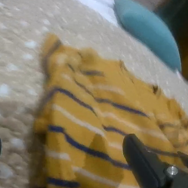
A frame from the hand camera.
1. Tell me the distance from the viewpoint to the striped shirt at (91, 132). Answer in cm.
It's about 15.7 cm away.
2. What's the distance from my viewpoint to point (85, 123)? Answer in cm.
Depth: 15.9 cm.
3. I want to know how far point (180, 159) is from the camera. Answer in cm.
Maybe 18.9 cm.
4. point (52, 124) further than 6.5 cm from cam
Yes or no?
Yes.
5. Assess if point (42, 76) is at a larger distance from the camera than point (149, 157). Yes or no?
Yes.
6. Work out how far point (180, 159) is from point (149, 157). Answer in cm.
Roughly 14.2 cm in a straight line.
